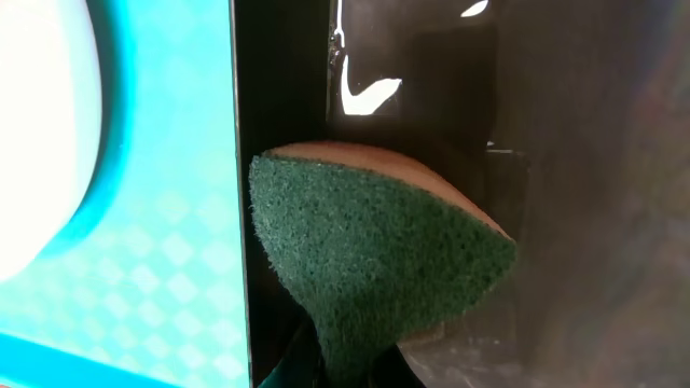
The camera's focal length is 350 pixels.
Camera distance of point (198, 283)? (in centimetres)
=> Somewhere near 13.8 centimetres.
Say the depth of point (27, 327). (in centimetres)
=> I'd estimate 17.6 centimetres.
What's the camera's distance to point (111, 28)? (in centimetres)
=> 11.2 centimetres.
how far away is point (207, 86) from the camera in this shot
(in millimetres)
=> 110 millimetres, roughly.
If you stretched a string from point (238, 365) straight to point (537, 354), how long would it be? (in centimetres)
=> 11.5 centimetres or so.
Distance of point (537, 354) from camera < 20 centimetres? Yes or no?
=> Yes.
